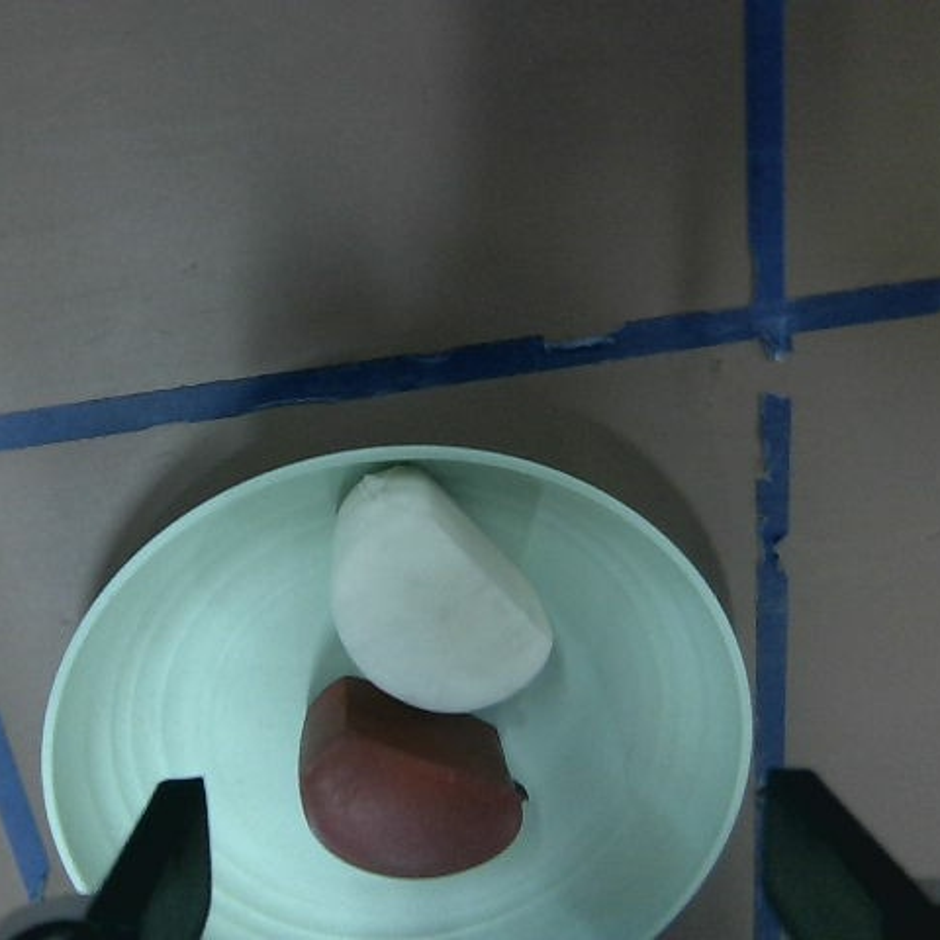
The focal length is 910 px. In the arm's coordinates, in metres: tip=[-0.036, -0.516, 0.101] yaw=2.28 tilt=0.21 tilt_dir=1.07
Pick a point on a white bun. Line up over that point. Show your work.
White bun: pixel (435, 619)
Going straight down, the gripper lands at: (440, 629)
Error right in the picture ~ -0.002 m
Error up in the picture ~ 0.003 m
Picture right, in the arm's axes = (cos(yaw), sin(yaw)) = (cos(2.28), sin(2.28)) = (-0.651, 0.759)
Picture up, in the arm's axes = (-sin(yaw), cos(yaw)) = (-0.759, -0.651)
Move = error right * picture right + error up * picture up = -0.002 * (-0.651, 0.759) + 0.003 * (-0.759, -0.651) = (-0.001, -0.003) m
New position = tip + move = (-0.036, -0.516) + (-0.001, -0.003) = (-0.037, -0.519) m
Length of the move = sqrt((-0.001)**2 + (-0.003)**2) = 0.003 m
Lined up before the move (within 0.02 m)? 0.003 < 0.02, so yes
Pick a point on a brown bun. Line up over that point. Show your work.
Brown bun: pixel (408, 774)
Going straight down, the gripper lands at: (440, 629)
Error right in the picture ~ -0.009 m
Error up in the picture ~ -0.043 m
Picture right, in the arm's axes = (cos(yaw), sin(yaw)) = (cos(2.28), sin(2.28)) = (-0.651, 0.759)
Picture up, in the arm's axes = (-sin(yaw), cos(yaw)) = (-0.759, -0.651)
Move = error right * picture right + error up * picture up = -0.009 * (-0.651, 0.759) + (-0.043) * (-0.759, -0.651) = (0.038, 0.021) m
New position = tip + move = (-0.036, -0.516) + (0.038, 0.021) = (0.002, -0.495) m
Length of the move = sqrt(0.038**2 + 0.021**2) = 0.043 m
Lined up before the move (within 0.02 m)? 0.043 >= 0.02, so no
